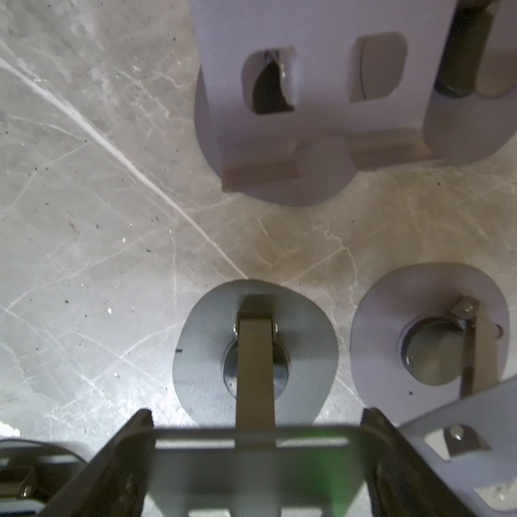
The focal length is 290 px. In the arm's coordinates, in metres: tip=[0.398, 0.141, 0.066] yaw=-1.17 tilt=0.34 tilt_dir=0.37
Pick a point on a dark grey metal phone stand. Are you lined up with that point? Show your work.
Dark grey metal phone stand: pixel (210, 358)
Where the gripper would land: (253, 350)
Offset right in the image ~ -0.022 m
Offset up in the image ~ -0.004 m
Image right, in the arm's axes = (cos(yaw), sin(yaw)) = (cos(-1.17), sin(-1.17)) = (0.390, -0.921)
Image up, in the arm's axes = (-sin(yaw), cos(yaw)) = (0.921, 0.390)
Move = offset right * image right + offset up * image up = -0.022 * (0.390, -0.921) + (-0.004) * (0.921, 0.390) = (-0.012, 0.019) m
New position = tip + move = (0.398, 0.141) + (-0.012, 0.019) = (0.386, 0.160) m
Distance to move = sqrt((-0.012)**2 + 0.019**2) = 0.022 m
Lined up (within 0.02 m)? 0.022 >= 0.02, so no
